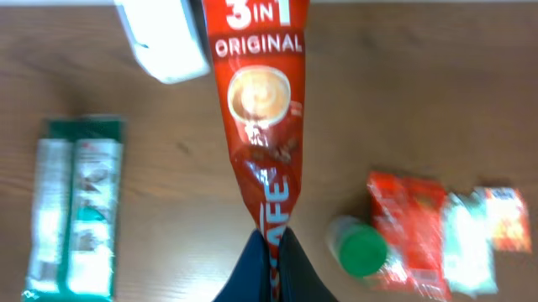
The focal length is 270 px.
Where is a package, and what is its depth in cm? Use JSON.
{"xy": [71, 268], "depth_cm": 43.1}
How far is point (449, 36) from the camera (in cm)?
45.7
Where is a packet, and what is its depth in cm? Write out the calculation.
Location: (503, 200)
Opposite edges: (497, 188), (518, 251)
Apparent span = √((518 − 497)² + (251 − 188)²) = 66 px
Actual span ≈ 9.9 cm
Depth = focal length × actual span / apparent span = 270 × 9.9 / 66 = 40.5 cm
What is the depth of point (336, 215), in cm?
43.5
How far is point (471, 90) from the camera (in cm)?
44.6
